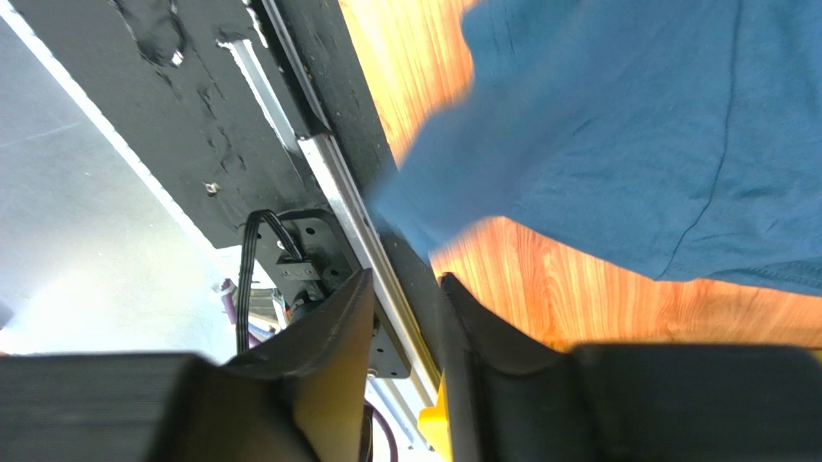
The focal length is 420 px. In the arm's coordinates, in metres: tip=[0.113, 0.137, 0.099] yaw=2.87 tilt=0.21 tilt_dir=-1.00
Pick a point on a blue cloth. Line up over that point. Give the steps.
Blue cloth: pixel (629, 138)
Going straight down, the gripper lands at: (431, 149)
Offset right in the image ≈ 0.093 m
Offset up in the image ≈ 0.013 m
Image right, in the arm's axes = (cos(yaw), sin(yaw)) = (cos(2.87), sin(2.87)) = (-0.963, 0.268)
Image up, in the arm's axes = (-sin(yaw), cos(yaw)) = (-0.268, -0.963)
Move = offset right × image right + offset up × image up = 0.093 × (-0.963, 0.268) + 0.013 × (-0.268, -0.963) = (-0.093, 0.012) m
Goal = tip + move = (0.113, 0.137) + (-0.093, 0.012) = (0.020, 0.149) m
Distance to move = √((-0.093)² + 0.012²) = 0.094 m
Already lined up (within 0.02 m)? 0.094 ≥ 0.02, so no
